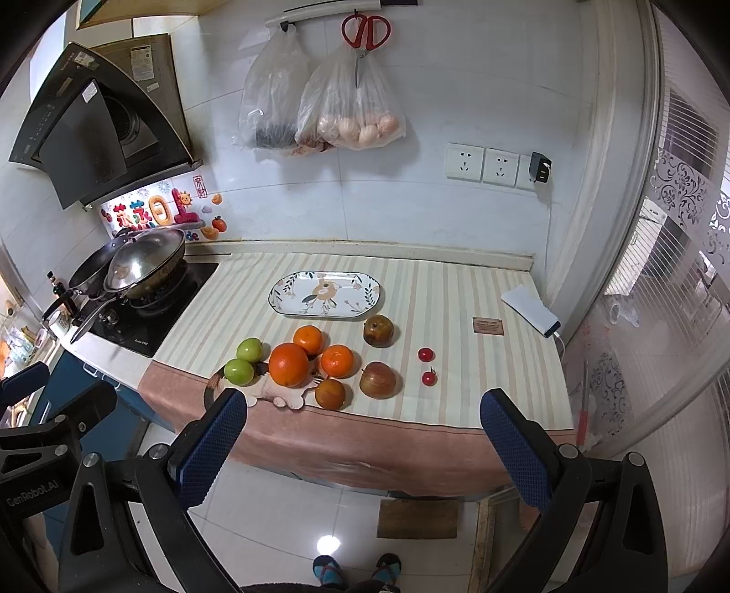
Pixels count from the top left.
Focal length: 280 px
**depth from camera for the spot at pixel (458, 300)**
26.4 inches

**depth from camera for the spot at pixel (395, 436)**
17.6 inches

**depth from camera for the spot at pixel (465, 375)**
20.5 inches

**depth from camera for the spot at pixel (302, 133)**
19.0 inches

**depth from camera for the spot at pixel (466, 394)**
19.4 inches

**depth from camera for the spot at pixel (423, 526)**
29.3 inches

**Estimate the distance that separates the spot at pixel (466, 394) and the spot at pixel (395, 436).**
6.3 inches

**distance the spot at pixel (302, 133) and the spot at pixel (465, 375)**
23.0 inches

